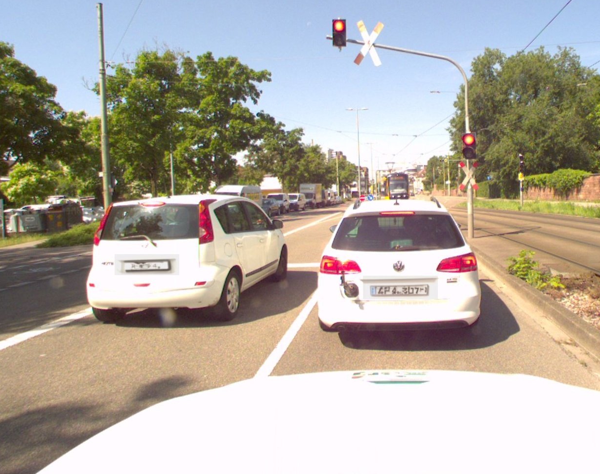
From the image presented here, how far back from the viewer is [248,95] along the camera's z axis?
36.1 m

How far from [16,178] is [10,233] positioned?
30542 millimetres

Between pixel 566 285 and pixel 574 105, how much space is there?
5153 centimetres

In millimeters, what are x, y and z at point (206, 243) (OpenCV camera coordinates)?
(-1013, 46, 5820)

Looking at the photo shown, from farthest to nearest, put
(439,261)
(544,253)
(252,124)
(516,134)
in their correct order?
(516,134) > (252,124) > (544,253) > (439,261)

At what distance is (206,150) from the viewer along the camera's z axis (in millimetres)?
34696

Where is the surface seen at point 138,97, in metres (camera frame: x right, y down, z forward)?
(-7.74, -6.91, 24.78)

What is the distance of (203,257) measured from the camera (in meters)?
5.80

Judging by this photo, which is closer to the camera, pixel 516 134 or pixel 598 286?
pixel 598 286

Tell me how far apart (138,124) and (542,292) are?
22462mm

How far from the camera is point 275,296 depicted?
7.45 metres

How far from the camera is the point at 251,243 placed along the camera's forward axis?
22.6ft

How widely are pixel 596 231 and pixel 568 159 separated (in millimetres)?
41914

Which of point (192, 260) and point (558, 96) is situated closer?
point (192, 260)

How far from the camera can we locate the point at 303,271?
31.7 ft

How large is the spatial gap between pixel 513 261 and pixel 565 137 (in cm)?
4601

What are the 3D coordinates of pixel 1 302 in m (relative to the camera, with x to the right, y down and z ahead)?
(-4.54, 0.95, 8.56)

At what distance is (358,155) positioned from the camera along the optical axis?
48208 millimetres

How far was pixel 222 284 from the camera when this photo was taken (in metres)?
5.89

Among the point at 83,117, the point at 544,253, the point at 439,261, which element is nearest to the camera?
the point at 439,261

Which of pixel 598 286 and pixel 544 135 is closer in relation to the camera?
pixel 598 286

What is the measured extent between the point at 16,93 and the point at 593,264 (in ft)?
80.8

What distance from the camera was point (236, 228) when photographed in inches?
280
